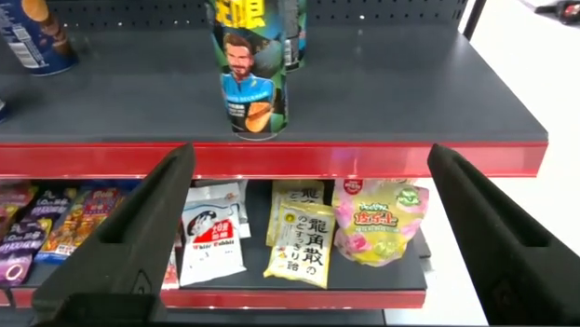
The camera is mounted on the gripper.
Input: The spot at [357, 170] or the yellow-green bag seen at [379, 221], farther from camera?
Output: The yellow-green bag seen at [379, 221]
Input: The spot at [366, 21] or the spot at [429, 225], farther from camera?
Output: The spot at [429, 225]
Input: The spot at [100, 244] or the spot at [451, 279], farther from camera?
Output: The spot at [451, 279]
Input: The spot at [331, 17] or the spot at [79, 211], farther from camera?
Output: The spot at [79, 211]
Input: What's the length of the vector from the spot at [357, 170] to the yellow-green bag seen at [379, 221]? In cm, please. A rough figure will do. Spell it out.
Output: Thirty centimetres
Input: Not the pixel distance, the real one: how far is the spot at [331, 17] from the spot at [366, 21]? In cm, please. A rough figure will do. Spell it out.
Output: Six centimetres
